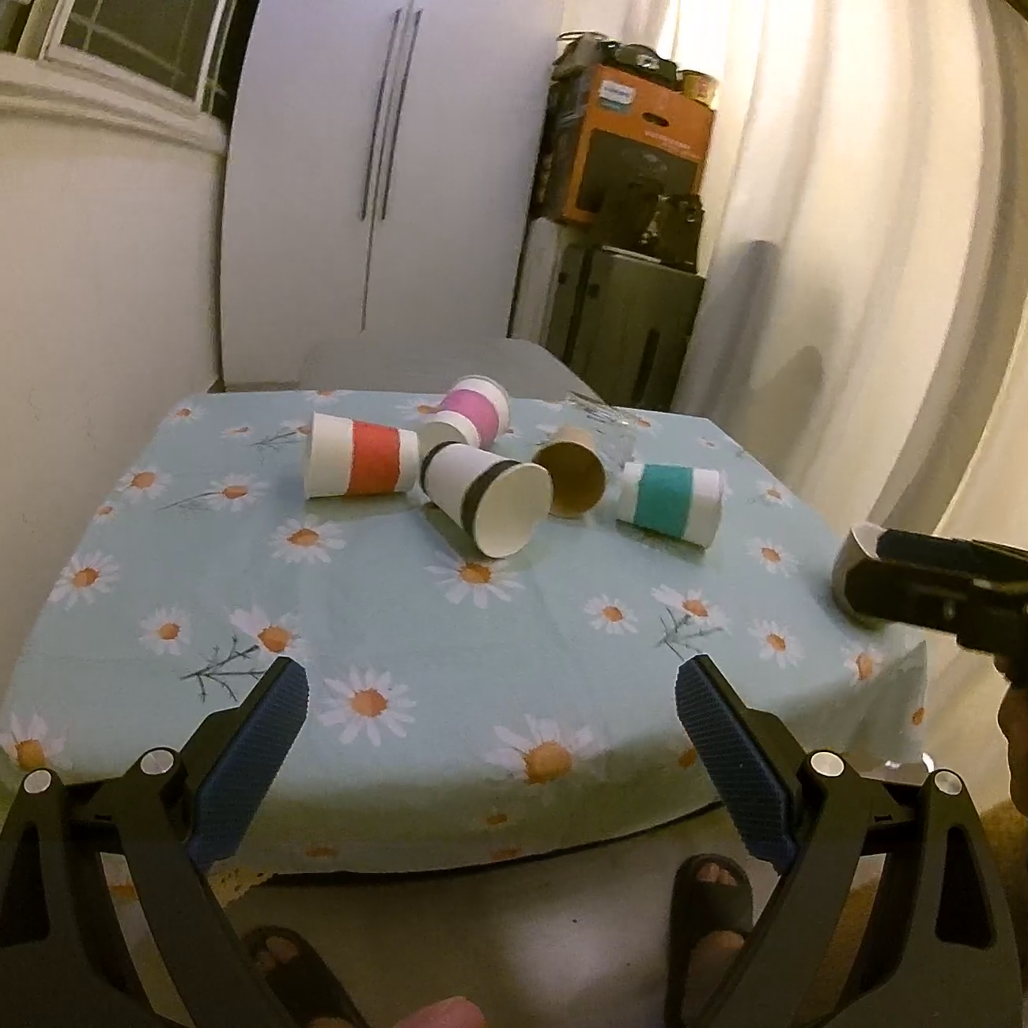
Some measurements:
How broad is the teal-banded cup located at (674, 501)? Answer in a sentence.
The real-world width of the teal-banded cup located at (674, 501) is close to 6.1 centimeters.
What's the distance to the daisy-print cloth from the camera position? Answer in a sentence.
From where the picture was taken, the daisy-print cloth is about 25.9 centimeters away.
